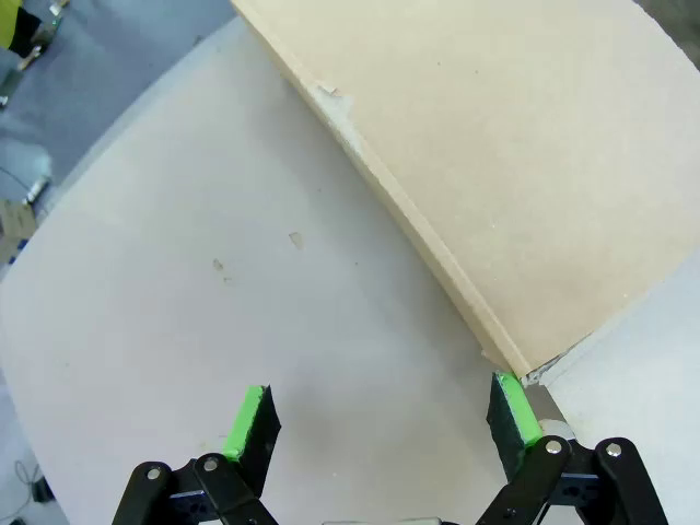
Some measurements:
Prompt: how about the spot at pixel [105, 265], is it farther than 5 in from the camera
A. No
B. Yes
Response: B

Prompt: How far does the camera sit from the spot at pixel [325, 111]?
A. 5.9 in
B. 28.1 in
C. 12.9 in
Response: A

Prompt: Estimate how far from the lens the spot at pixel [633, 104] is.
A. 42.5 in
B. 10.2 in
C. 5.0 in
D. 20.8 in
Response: C

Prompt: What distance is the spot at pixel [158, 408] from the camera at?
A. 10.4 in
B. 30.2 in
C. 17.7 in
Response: A

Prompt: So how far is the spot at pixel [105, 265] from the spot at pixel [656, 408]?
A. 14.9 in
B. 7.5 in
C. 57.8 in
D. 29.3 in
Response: A

